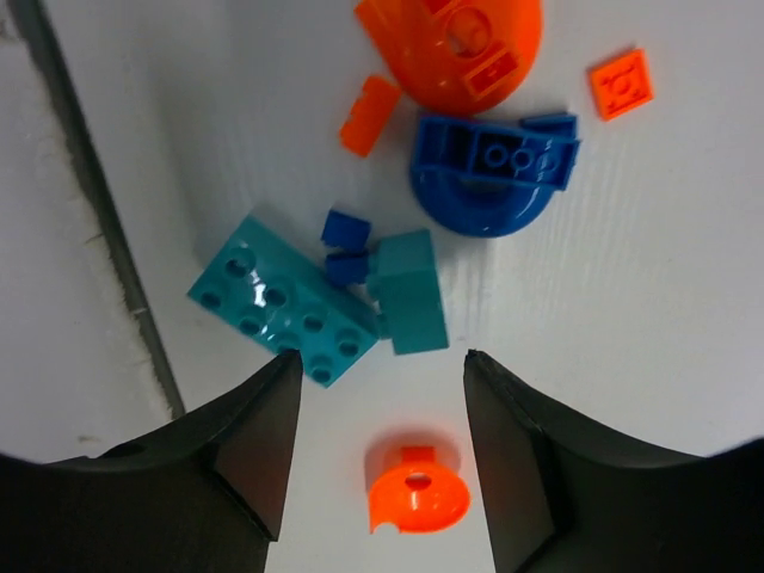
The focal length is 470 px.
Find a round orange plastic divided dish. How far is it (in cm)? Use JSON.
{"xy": [460, 54], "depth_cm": 13.4}
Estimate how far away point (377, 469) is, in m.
0.232
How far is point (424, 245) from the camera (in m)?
0.162
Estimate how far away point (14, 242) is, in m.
0.168
